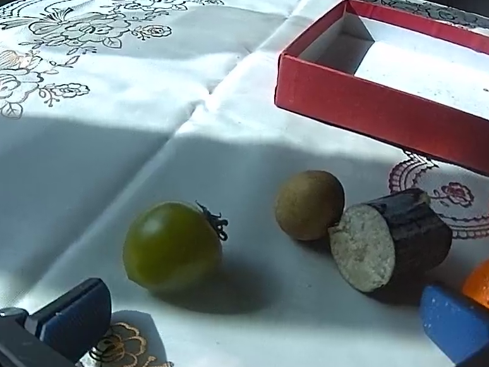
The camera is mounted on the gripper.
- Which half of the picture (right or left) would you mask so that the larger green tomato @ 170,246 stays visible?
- Right
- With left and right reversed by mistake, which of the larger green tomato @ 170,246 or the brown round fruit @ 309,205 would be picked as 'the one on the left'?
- The brown round fruit
